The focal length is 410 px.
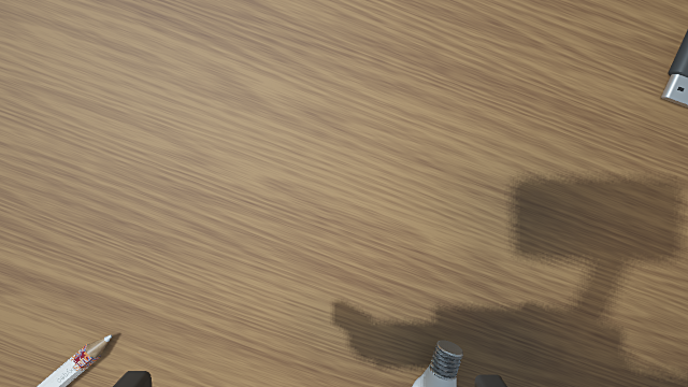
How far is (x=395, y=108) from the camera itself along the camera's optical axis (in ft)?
0.65

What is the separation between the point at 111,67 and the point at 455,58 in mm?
167

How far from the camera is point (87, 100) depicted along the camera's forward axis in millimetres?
201

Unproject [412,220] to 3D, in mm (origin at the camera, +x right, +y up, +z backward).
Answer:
(35, -14, -206)

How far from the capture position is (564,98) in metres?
0.20

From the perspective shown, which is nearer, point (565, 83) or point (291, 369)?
point (565, 83)

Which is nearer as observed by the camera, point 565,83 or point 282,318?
point 565,83

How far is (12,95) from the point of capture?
20.1 centimetres

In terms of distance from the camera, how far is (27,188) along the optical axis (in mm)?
208

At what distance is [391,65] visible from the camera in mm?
195

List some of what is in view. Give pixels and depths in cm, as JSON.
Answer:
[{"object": "bulb", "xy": [442, 367], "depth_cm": 20.0}]

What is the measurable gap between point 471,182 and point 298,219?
8.9 centimetres

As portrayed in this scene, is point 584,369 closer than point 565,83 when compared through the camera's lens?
No

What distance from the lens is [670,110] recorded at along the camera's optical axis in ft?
0.64

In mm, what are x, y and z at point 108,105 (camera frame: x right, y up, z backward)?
(-117, 43, -201)

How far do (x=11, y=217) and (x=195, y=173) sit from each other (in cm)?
10.0

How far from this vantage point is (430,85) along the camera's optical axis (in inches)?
7.71

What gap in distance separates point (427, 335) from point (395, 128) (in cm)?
11.1
